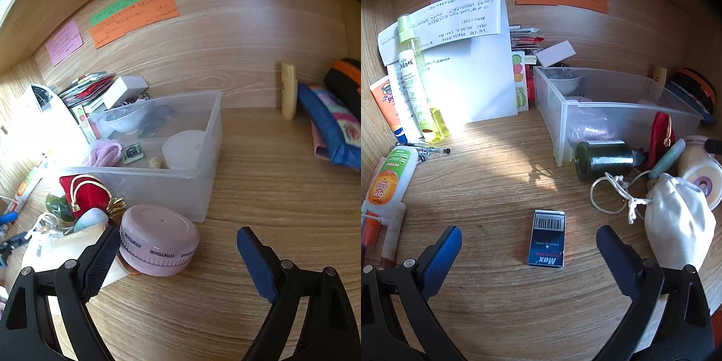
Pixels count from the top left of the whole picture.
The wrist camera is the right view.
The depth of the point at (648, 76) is 362 mm.
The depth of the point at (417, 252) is 121 mm.
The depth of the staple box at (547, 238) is 131 mm.
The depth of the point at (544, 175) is 185 mm.
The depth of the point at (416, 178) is 183 mm.
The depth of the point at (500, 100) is 251 mm.
